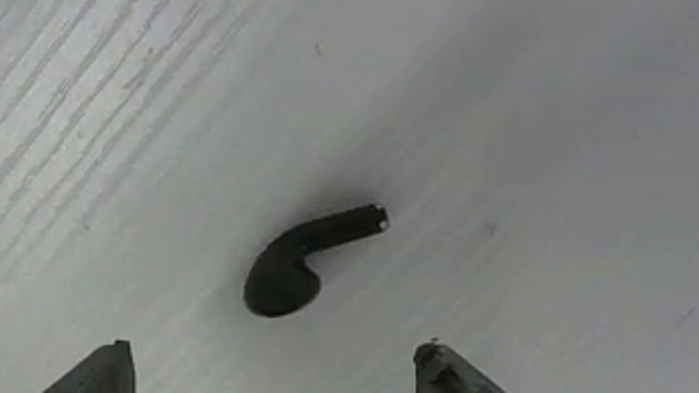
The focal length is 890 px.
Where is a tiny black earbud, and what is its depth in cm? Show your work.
Pixel: (282, 282)
Endpoints: (252, 309), (359, 205)
Apparent size = sqrt((359 - 252)**2 + (309 - 205)**2) = 149 px
Real size ~ 2.9 cm
Distance from the camera = focal length * real size / apparent size = 890 * 2.9 / 149 = 17.3 cm
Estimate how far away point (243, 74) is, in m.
0.17
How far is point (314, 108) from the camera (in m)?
0.17
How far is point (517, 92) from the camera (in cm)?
17.0
